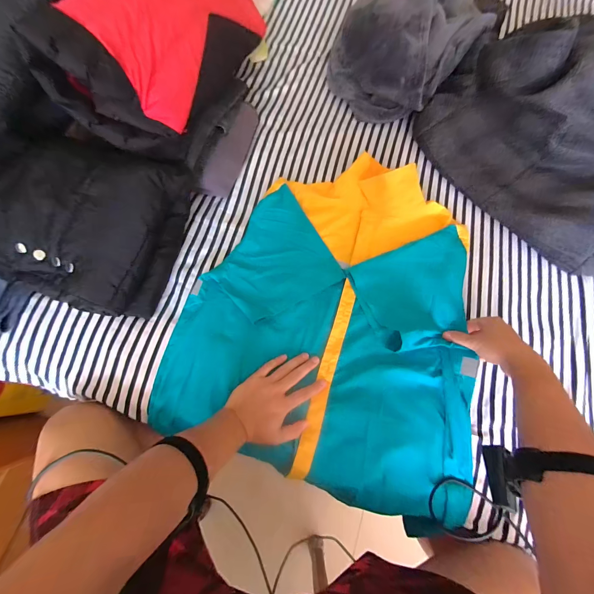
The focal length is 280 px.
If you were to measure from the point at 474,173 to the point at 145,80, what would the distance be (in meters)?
0.647

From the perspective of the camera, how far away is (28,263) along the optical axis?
17.44 inches

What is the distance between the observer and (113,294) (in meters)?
0.444

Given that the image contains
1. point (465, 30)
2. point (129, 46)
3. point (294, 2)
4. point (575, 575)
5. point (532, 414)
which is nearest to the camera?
point (575, 575)

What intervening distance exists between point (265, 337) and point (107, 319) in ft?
0.955

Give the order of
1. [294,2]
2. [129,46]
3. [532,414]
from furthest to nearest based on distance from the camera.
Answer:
[294,2]
[129,46]
[532,414]

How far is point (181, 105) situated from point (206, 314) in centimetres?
35.8

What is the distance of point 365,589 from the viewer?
418 mm

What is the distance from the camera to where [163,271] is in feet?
1.709

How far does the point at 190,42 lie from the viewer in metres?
0.462

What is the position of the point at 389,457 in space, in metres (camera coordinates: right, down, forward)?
(0.153, 0.266, 0.460)

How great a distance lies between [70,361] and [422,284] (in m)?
0.650

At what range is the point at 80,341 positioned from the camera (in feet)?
1.627

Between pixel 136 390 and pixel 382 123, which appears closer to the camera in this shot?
pixel 136 390

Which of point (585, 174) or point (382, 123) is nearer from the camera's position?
point (585, 174)

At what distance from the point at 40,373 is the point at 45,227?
0.256 metres

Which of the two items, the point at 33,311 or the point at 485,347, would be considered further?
the point at 33,311

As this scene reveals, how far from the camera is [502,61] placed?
52.6cm

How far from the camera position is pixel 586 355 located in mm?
508

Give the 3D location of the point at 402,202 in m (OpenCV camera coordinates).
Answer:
(0.219, -0.197, 0.576)

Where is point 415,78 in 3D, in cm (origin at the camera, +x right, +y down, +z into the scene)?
(24.4, -45.0, 57.3)

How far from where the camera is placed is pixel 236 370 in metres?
0.497

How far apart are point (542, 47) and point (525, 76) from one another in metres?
0.042
